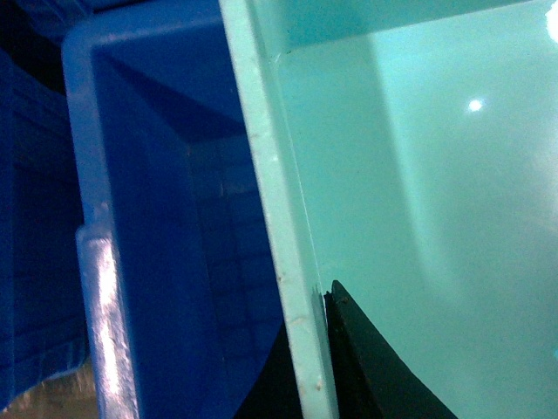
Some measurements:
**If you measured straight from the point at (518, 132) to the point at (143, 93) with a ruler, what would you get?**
8.7 inches.

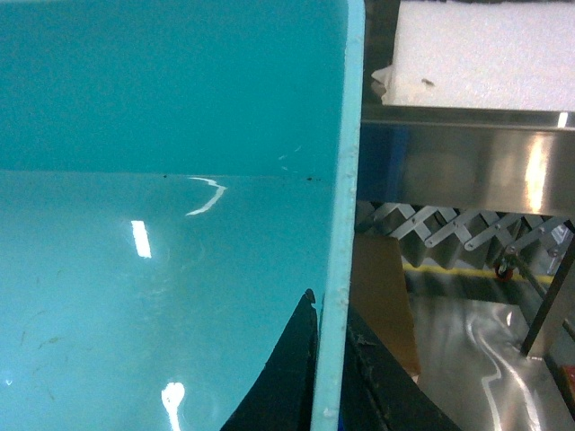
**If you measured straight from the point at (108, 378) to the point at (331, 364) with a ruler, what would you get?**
5.3 inches.

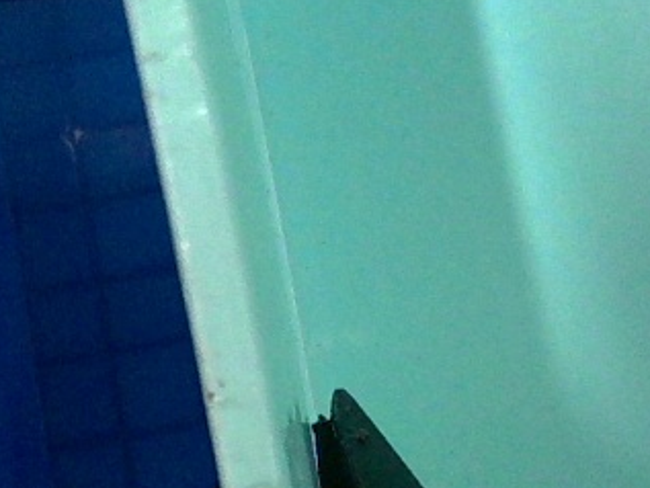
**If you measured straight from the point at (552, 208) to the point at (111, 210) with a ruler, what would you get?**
8.8 inches.

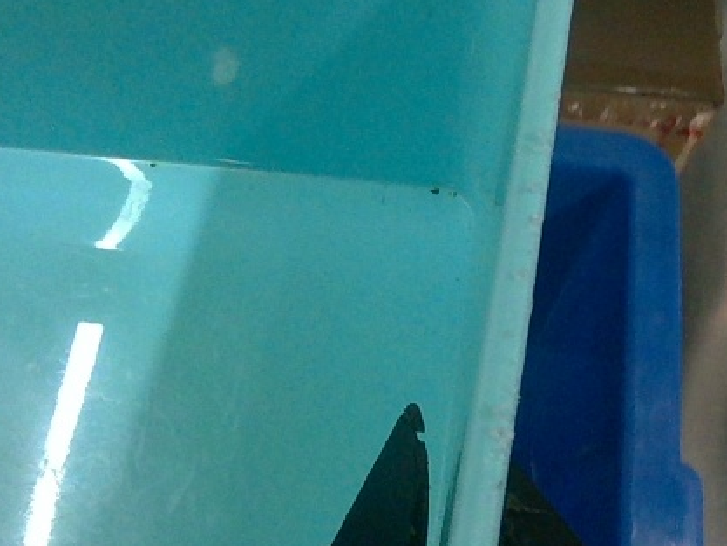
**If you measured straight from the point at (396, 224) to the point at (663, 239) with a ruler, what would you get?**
4.1 inches.

